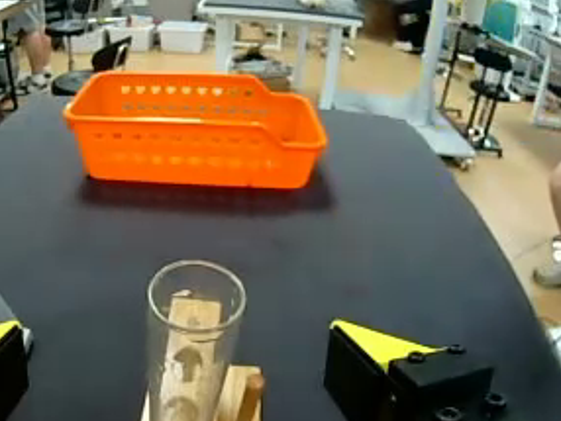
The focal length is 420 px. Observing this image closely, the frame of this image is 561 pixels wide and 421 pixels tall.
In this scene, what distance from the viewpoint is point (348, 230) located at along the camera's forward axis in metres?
0.451

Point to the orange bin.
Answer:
(197, 128)

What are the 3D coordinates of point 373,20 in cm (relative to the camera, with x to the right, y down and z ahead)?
(125.0, -225.5, 466.2)

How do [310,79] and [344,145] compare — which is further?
[310,79]

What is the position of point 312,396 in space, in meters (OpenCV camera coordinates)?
(0.030, 0.136, 0.286)

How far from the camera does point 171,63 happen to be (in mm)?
3076

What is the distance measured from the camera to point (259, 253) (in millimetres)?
400

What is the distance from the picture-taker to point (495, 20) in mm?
2140

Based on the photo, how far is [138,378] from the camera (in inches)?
10.69

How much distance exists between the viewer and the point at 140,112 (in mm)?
541

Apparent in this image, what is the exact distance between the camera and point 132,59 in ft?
10.085

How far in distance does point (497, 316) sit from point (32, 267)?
0.453 meters

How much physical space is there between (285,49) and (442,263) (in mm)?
3515

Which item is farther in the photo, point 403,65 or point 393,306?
point 403,65

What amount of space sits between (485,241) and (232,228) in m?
0.307

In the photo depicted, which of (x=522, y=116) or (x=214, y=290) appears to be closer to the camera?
(x=214, y=290)

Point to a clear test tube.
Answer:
[189, 365]

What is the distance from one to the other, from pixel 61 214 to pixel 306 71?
10.413 ft

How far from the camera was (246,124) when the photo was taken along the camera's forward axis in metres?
0.421
